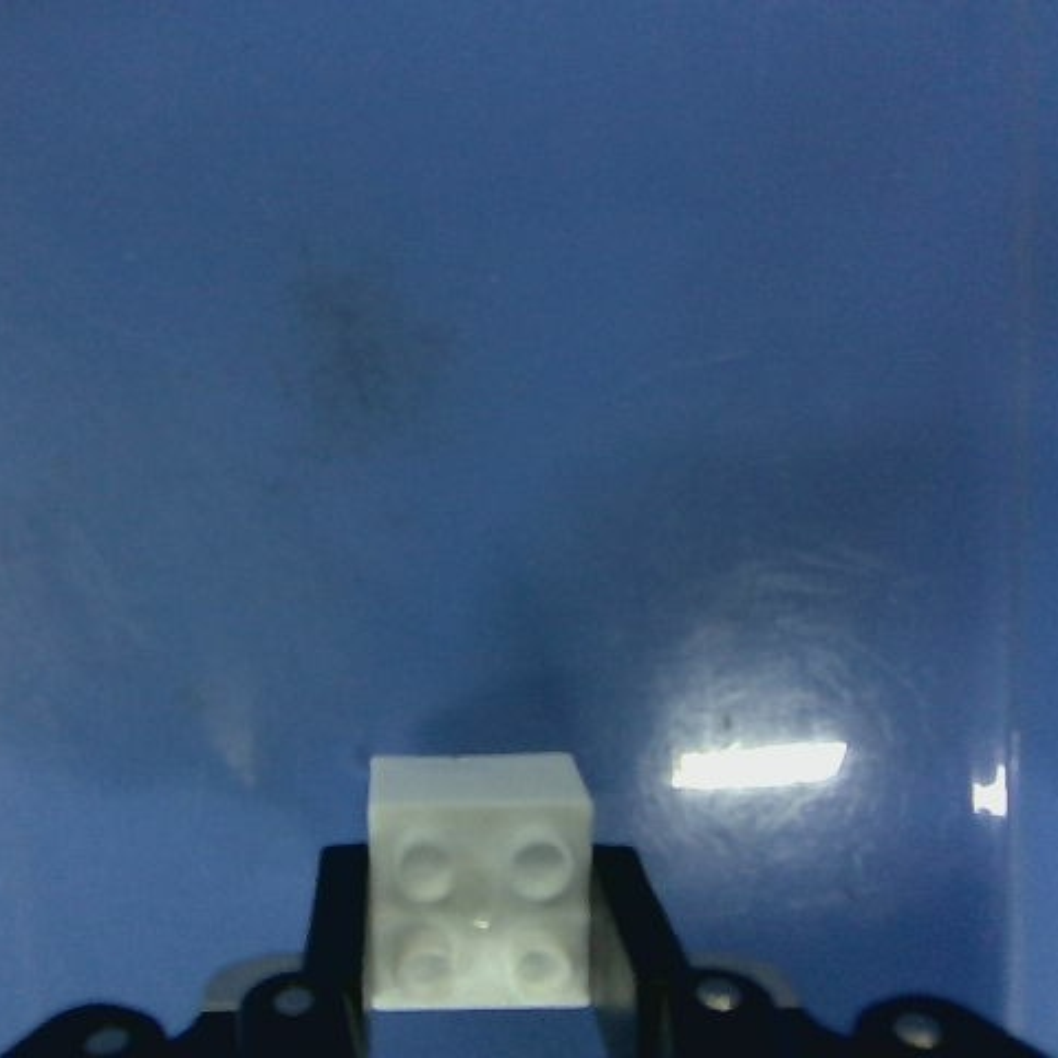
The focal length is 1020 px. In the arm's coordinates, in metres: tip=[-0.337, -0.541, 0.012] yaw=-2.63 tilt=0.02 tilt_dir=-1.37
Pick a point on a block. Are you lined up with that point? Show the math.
Block: pixel (479, 838)
Spot straight below the gripper: (488, 899)
Offset right in the image ≈ -0.002 m
Offset up in the image ≈ 0.014 m
Image right, in the arm's axes = (cos(yaw), sin(yaw)) = (cos(-2.63), sin(-2.63)) = (-0.872, -0.490)
Image up, in the arm's axes = (-sin(yaw), cos(yaw)) = (0.490, -0.872)
Move = offset right × image right + offset up × image up = -0.002 × (-0.872, -0.490) + 0.014 × (0.490, -0.872) = (0.009, -0.011) m
Goal = tip + move = (-0.337, -0.541) + (0.009, -0.011) = (-0.328, -0.552) m
Length of the move = √(0.009² + (-0.011)²) = 0.014 m
Lined up (within 0.02 m)? 0.014 < 0.02, so yes
